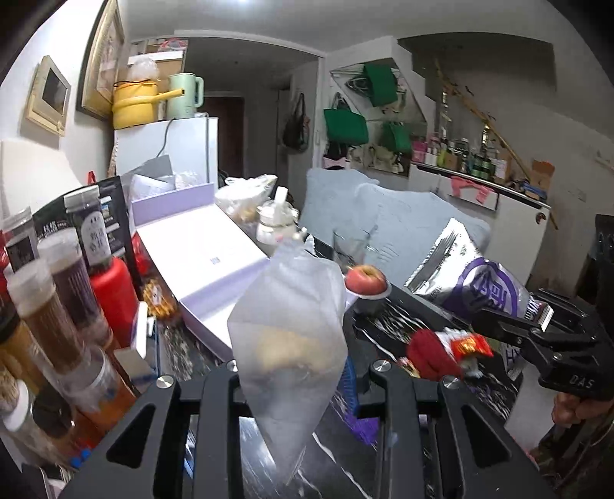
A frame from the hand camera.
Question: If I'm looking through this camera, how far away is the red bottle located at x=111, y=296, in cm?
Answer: Estimated at 24.1 cm.

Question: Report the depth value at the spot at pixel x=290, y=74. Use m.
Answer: Estimated at 2.095 m.

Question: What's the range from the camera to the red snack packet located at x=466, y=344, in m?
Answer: Estimated at 0.274 m.

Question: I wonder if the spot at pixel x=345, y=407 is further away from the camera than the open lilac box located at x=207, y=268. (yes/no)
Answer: No

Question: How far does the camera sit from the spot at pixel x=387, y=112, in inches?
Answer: I'd estimate 86.4 in.

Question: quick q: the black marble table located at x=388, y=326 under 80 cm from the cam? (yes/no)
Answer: Yes

